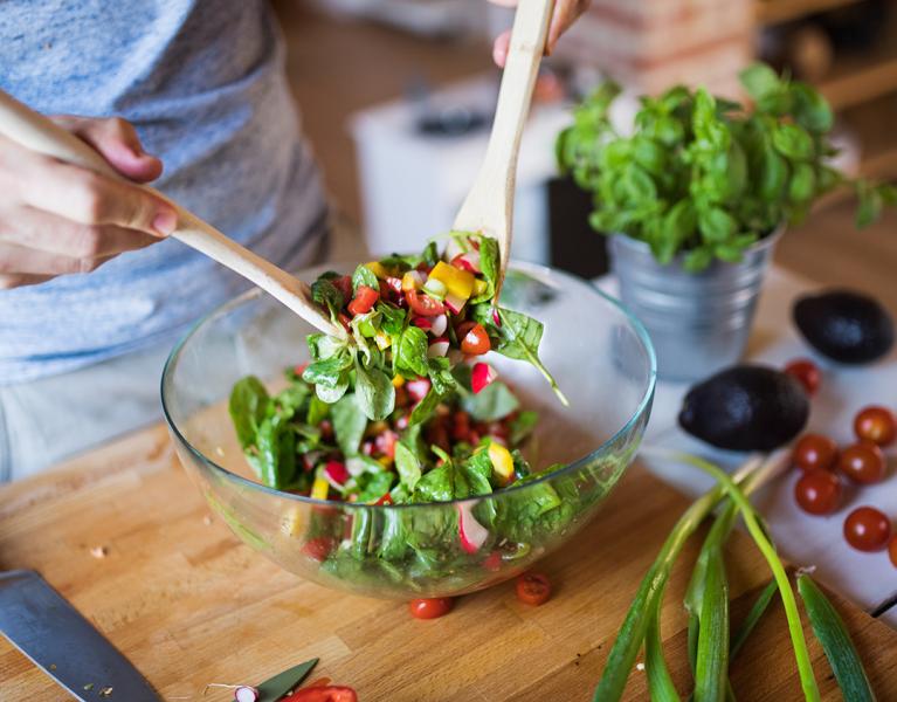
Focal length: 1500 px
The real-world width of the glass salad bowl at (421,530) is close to 247 mm.
